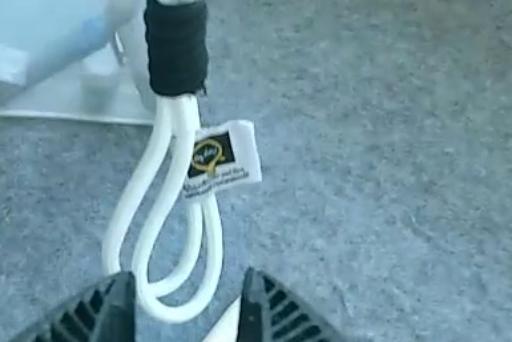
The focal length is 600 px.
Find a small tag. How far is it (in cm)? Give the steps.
Position in the image: (226, 160)
Opposite edges: (209, 128), (226, 188)
Span in the image = √((226 - 209)² + (188 - 128)²) = 62 px
Actual span ≈ 1.9 cm
Distance from the camera = focal length · actual span / span in the image = 600 · 1.9 / 62 = 18.4 cm
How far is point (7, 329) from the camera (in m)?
0.252
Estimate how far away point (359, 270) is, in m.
0.269
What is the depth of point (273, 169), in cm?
30.8
